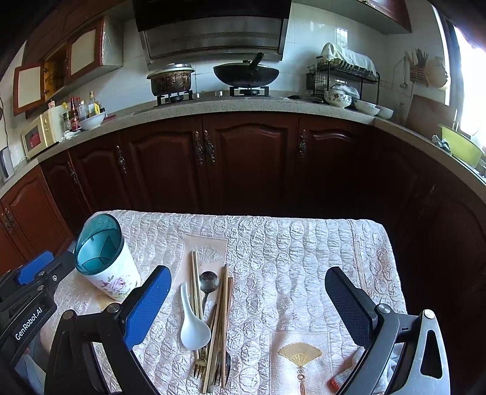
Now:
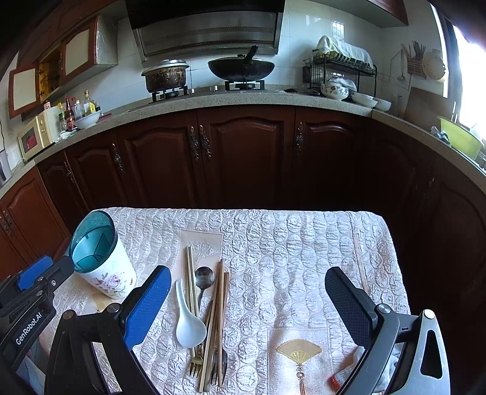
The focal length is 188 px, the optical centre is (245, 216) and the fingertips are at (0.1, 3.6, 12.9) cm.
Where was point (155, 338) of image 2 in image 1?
[159, 340]
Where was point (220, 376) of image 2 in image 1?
[224, 377]
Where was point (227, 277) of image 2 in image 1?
[231, 282]
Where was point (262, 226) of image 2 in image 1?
[266, 232]
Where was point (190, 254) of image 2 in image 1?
[195, 259]
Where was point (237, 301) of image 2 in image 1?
[240, 305]
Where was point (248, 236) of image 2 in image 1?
[252, 242]
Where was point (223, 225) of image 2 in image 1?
[228, 231]
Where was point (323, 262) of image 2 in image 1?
[324, 268]
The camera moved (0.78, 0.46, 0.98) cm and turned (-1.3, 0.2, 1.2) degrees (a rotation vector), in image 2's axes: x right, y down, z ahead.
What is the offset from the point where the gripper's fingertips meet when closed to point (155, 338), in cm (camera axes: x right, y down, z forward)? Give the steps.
In image 1: (159, 340)
Lens distortion: too large to triangulate
Depth ≈ 23.7 cm
Right of the camera ≈ -15.0 cm
Down from the camera ≈ 20.4 cm
Offset = (right, down, depth) - fingertips = (-15.0, 20.4, 23.7) - (0.1, 3.6, 12.9) = (-15.1, 16.8, 10.8) cm
Between the fingers? no
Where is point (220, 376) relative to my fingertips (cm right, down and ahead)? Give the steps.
In image 1: (224, 377)
Lens distortion: too large to triangulate
Depth ≈ 18.7 cm
Right of the camera ≈ -3.4 cm
Down from the camera ≈ 22.0 cm
Offset = (right, down, depth) - fingertips = (-3.4, 22.0, 18.7) - (0.1, 3.6, 12.9) = (-3.5, 18.4, 5.8) cm
Between the fingers? no
